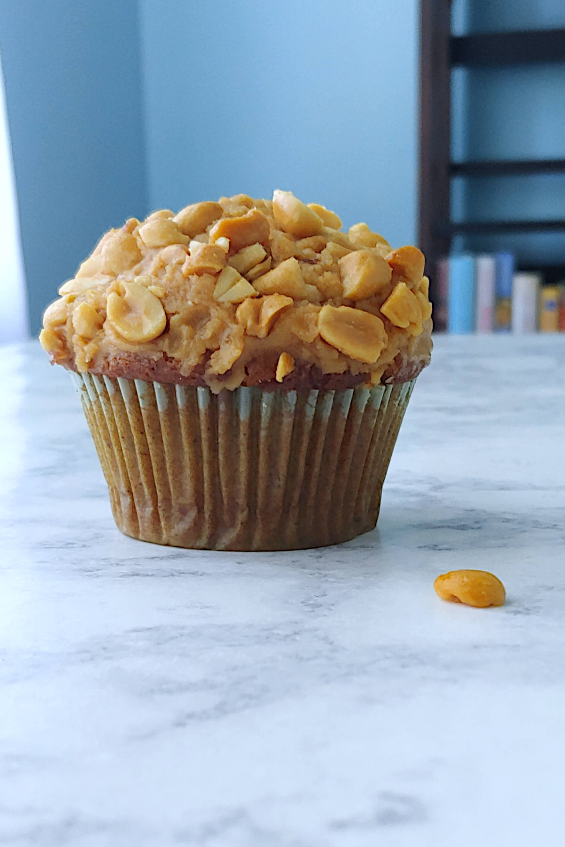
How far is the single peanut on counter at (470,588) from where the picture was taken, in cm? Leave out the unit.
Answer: 25.5
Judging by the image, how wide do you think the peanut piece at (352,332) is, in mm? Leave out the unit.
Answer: 9
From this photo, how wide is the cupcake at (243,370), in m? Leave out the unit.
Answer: 0.069
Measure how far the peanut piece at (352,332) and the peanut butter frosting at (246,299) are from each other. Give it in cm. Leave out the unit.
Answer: 2.1
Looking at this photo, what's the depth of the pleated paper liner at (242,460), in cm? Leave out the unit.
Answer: 28.5
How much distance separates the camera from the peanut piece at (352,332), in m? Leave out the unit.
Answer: 0.272
